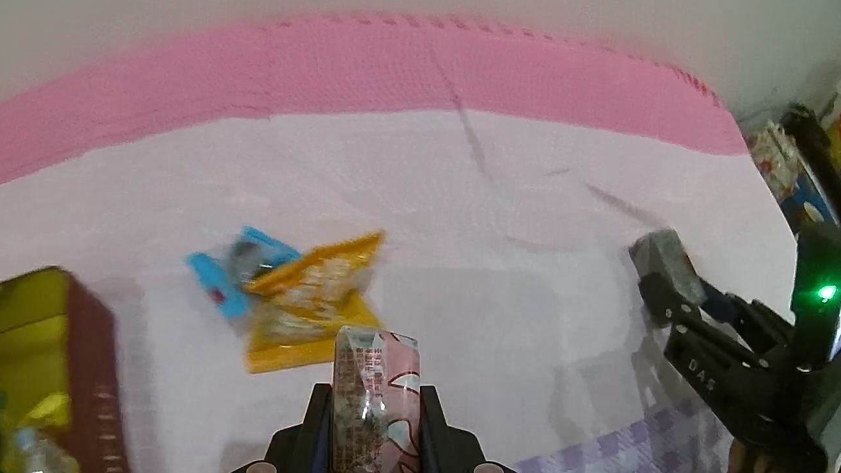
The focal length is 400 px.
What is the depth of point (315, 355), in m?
0.196
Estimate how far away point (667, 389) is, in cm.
20.4
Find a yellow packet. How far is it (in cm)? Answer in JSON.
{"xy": [309, 307], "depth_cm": 18.6}
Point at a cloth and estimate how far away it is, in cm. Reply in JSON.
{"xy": [500, 256], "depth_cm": 23.6}
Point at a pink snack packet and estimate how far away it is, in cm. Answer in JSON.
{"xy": [376, 416], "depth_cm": 10.3}
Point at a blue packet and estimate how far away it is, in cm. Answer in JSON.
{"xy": [232, 268], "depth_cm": 19.5}
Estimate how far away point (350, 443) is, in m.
0.101
